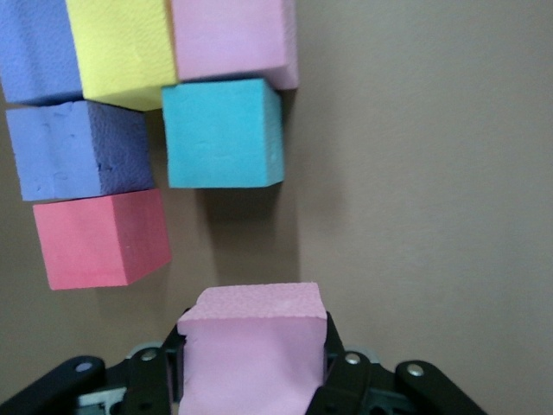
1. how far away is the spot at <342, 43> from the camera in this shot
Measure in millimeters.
Approximately 225 mm.
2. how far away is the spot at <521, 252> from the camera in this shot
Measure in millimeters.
Approximately 224 mm.
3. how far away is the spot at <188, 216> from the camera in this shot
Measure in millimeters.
Approximately 263 mm.
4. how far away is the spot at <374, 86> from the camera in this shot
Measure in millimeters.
Approximately 225 mm.
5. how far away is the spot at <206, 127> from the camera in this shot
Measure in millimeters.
Approximately 189 mm.
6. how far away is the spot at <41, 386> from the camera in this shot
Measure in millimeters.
Approximately 97 mm.
